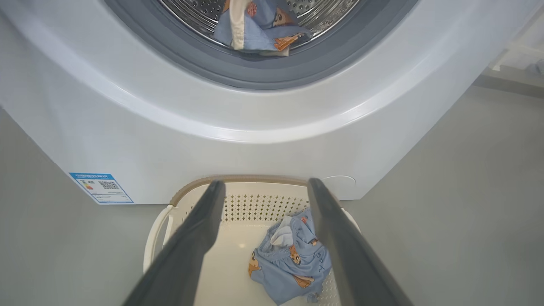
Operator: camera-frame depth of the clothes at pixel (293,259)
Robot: 34.9cm
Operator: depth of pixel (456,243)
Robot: 46.2cm
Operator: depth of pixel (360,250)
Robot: 6.8cm
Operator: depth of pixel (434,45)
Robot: 23.1cm
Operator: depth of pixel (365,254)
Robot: 6.6cm
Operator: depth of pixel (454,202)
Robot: 53.7cm
